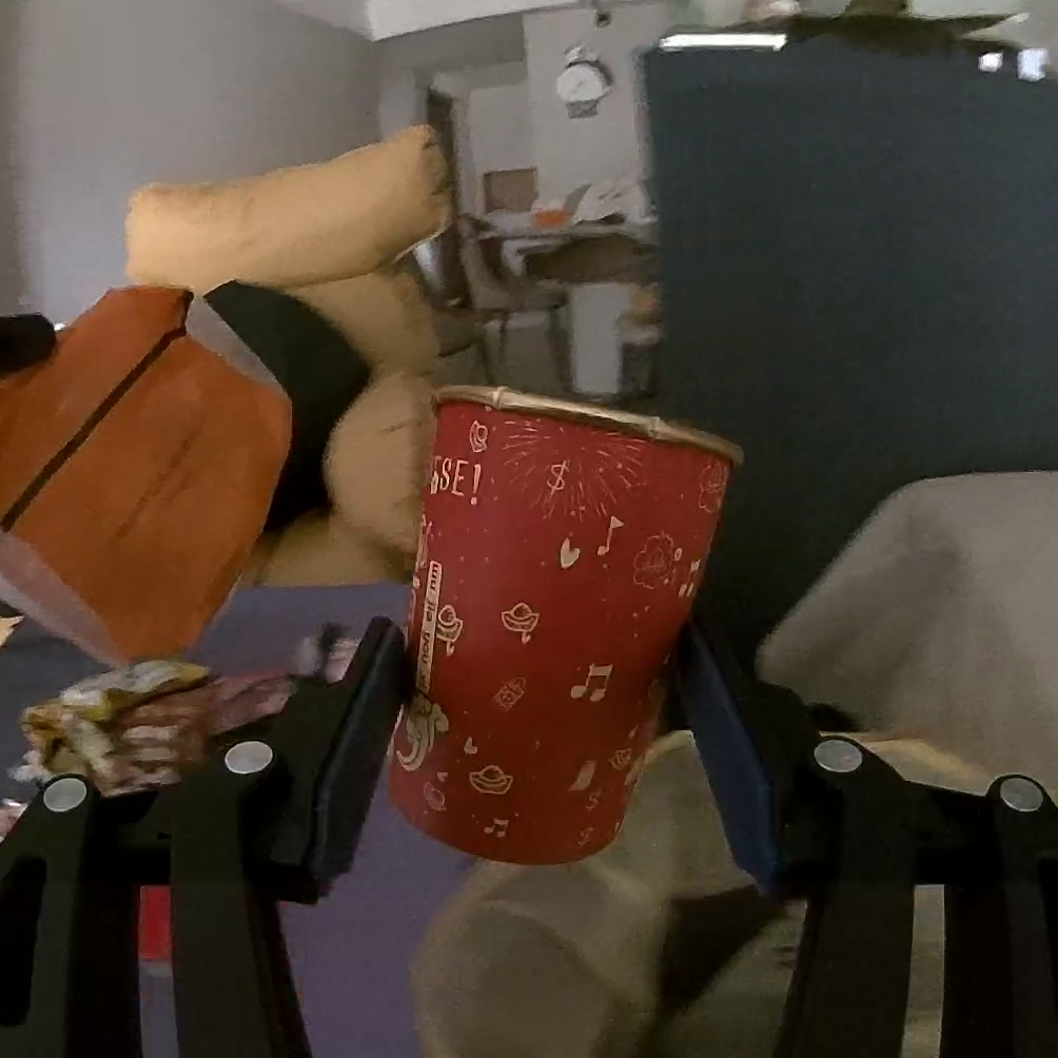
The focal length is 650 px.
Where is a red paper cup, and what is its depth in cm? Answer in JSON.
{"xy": [556, 637], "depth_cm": 9.8}
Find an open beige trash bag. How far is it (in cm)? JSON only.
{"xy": [541, 1005], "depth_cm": 20.9}
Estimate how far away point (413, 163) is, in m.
1.033
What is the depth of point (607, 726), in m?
0.103
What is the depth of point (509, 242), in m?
2.968
